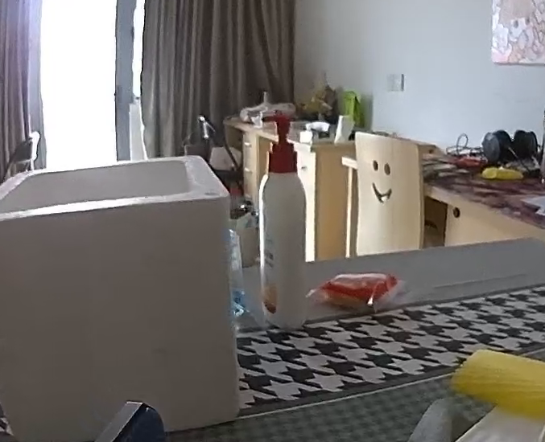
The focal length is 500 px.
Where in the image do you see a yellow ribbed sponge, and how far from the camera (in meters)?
(529, 383), 0.240 meters

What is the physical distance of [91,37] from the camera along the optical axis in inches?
135.01

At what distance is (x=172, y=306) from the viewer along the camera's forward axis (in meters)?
0.286

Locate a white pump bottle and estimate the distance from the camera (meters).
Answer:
(282,239), 0.436 meters

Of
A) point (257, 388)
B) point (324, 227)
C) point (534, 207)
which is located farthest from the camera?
point (324, 227)

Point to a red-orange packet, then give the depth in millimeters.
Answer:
(359, 289), 485 millimeters

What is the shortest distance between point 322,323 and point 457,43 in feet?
5.571

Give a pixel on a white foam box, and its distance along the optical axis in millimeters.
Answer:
[106,296], 273 millimeters

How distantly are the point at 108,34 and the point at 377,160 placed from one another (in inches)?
115.77

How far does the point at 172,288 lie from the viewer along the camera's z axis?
0.929 ft

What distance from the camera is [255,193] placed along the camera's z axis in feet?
9.226

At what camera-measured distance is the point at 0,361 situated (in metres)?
0.263

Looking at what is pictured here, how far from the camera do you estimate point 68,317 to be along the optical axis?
0.269 meters

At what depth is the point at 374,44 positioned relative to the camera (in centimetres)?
246.9

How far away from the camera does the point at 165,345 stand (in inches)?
11.47

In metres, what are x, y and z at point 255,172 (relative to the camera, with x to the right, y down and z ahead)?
(-0.098, -0.271, 2.779)

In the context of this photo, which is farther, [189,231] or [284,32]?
[284,32]

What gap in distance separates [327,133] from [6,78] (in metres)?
2.553

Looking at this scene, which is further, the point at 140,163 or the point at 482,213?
the point at 482,213

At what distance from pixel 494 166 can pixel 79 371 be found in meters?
1.322

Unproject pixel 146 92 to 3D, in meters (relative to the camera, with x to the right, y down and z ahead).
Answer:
(-0.945, -0.946, 3.500)
